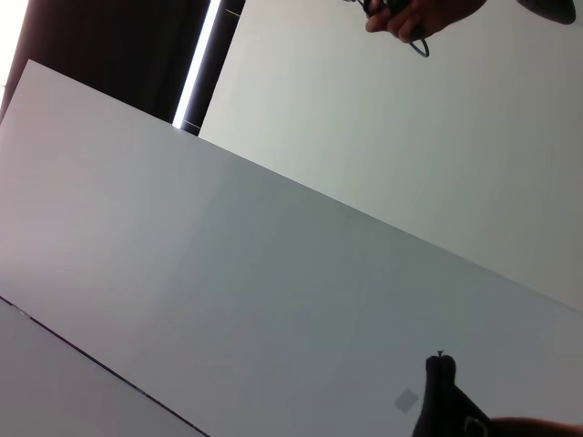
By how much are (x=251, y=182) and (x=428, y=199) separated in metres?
1.086

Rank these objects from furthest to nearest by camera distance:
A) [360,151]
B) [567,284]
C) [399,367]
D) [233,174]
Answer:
1. [360,151]
2. [567,284]
3. [233,174]
4. [399,367]

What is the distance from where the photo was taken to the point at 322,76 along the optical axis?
190.7cm

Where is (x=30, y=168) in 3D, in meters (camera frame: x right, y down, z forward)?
(-0.419, -0.086, 0.921)

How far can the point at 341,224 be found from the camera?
753mm

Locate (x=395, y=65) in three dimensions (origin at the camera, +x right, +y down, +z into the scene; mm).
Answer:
(360, -509, 1820)

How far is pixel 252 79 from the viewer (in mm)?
1989

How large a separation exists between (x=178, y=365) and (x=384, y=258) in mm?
339

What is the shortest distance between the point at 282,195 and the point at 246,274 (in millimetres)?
125

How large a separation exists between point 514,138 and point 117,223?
1.281 m

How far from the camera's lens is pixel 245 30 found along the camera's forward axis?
2.003 meters

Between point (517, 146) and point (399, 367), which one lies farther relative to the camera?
point (517, 146)

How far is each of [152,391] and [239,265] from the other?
0.747 feet

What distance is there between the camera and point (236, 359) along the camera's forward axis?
787 millimetres

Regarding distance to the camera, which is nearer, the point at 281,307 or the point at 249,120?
the point at 281,307

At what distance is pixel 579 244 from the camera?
5.268ft

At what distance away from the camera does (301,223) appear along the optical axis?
30.36 inches

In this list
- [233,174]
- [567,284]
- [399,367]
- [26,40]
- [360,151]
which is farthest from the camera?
[26,40]

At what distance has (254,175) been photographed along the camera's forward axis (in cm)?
79.9

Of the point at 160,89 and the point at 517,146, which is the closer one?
the point at 517,146

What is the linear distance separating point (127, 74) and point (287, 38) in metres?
0.952

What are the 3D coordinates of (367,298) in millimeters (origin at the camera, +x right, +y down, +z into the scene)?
(109, 103, 736)

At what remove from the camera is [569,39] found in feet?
5.410
